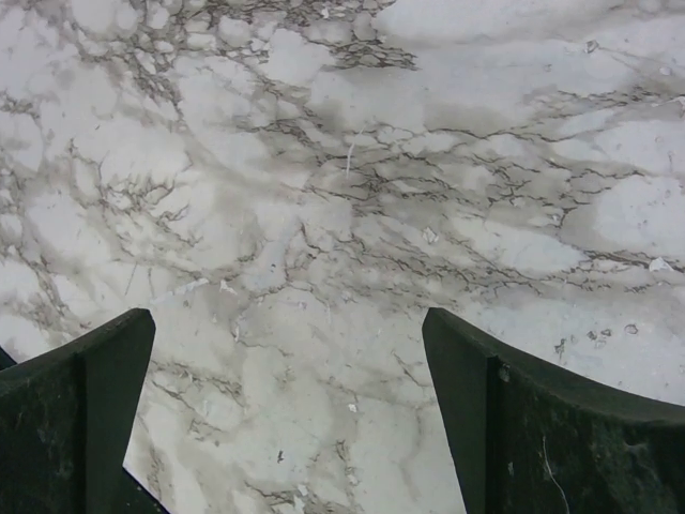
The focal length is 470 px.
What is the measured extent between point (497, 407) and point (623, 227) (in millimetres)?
217

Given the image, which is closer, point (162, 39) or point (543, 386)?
point (543, 386)

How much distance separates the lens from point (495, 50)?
30.7cm

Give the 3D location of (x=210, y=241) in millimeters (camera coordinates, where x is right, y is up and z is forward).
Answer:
(-107, 12, 366)

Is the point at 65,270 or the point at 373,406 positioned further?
the point at 65,270

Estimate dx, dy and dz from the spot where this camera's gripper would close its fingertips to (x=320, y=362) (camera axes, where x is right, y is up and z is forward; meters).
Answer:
(0.003, -0.054, 0.173)

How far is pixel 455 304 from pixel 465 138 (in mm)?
107

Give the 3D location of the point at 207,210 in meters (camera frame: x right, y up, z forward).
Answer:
(-0.111, 0.038, 0.371)

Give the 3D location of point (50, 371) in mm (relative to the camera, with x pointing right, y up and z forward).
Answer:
(-59, -23, 88)

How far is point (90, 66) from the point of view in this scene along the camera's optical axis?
1.456ft

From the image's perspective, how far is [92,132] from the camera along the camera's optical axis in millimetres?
431

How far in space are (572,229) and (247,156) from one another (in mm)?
233

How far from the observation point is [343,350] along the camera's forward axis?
316 millimetres

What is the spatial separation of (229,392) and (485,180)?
9.20 inches

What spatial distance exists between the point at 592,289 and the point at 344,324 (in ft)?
0.492

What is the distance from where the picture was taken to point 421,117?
0.318m

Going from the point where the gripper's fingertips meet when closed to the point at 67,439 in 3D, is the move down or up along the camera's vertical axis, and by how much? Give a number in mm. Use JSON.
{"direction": "down", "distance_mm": 18}

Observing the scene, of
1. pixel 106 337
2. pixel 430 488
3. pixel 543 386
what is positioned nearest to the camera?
pixel 543 386

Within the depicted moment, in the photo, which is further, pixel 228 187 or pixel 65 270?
pixel 65 270

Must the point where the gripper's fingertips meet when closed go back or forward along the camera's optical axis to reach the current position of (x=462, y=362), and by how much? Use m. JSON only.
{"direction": "back", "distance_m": 0.030}

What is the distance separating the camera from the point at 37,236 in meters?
0.440

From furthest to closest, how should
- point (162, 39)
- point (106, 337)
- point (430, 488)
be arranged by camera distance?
point (162, 39) → point (430, 488) → point (106, 337)

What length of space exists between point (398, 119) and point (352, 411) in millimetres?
201

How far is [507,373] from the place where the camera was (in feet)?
0.310

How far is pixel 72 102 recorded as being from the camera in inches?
17.58

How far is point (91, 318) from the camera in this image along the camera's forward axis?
0.401 metres

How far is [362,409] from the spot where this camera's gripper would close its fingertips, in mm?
181
